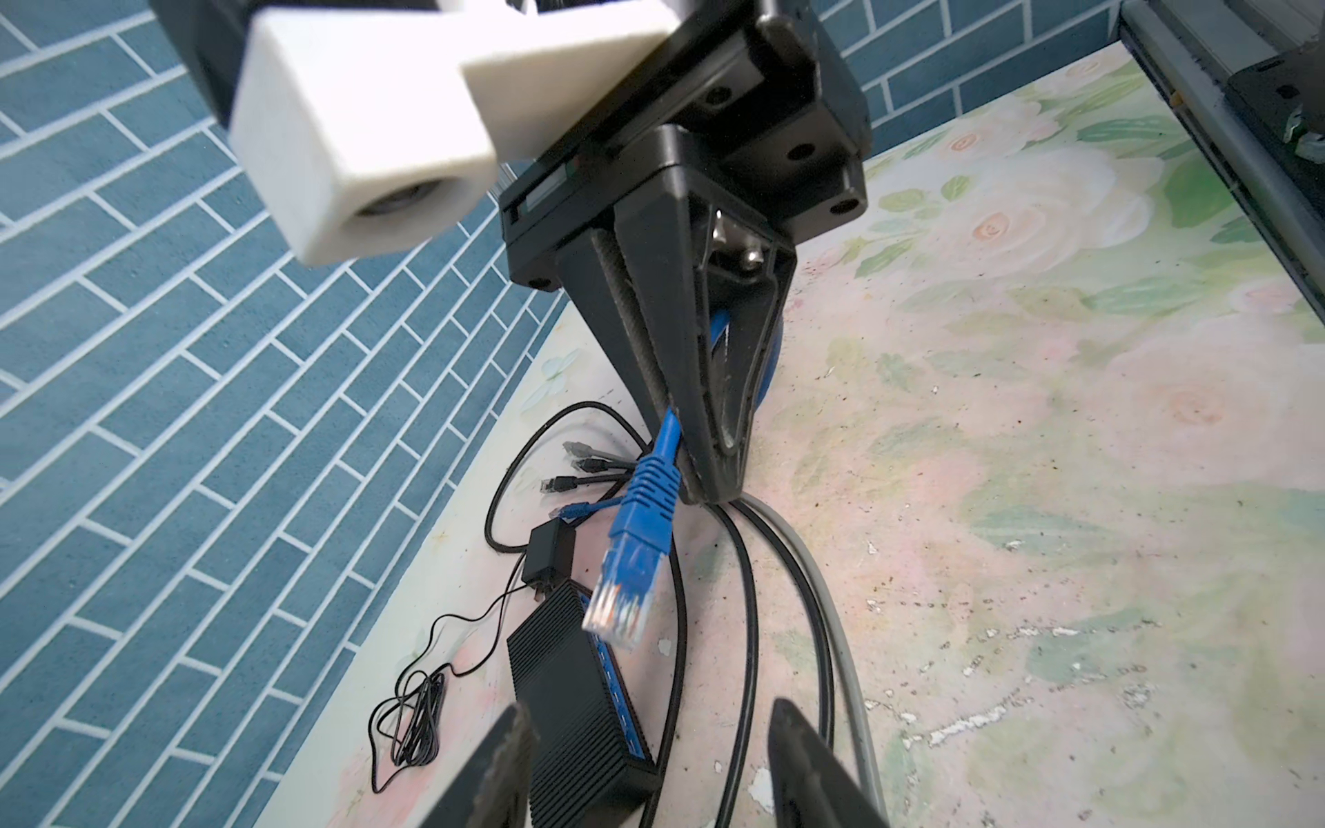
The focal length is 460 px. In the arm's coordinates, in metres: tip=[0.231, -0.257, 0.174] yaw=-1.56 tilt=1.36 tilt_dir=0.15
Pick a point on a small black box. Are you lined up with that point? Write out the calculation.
Small black box: at (595, 771)
Where the gripper would land, going straight down: below the picture
Offset right in the picture ≈ -0.113 m
Offset up in the picture ≈ 0.042 m
Picture right, in the arm's axes = (cos(yaw), sin(yaw)) = (cos(-1.56), sin(-1.56)) = (0.011, -1.000)
Picture up, in the arm's axes = (-sin(yaw), cos(yaw)) = (1.000, 0.011)
Move = offset right * picture right + offset up * picture up = -0.113 * (0.011, -1.000) + 0.042 * (1.000, 0.011) = (0.041, 0.113) m
New position = tip + move = (0.231, -0.257) + (0.041, 0.113) = (0.272, -0.144) m
Length of the move = sqrt(0.041^2 + 0.113^2) = 0.120 m
Lined up (within 0.02 m)? 0.120 >= 0.02, so no
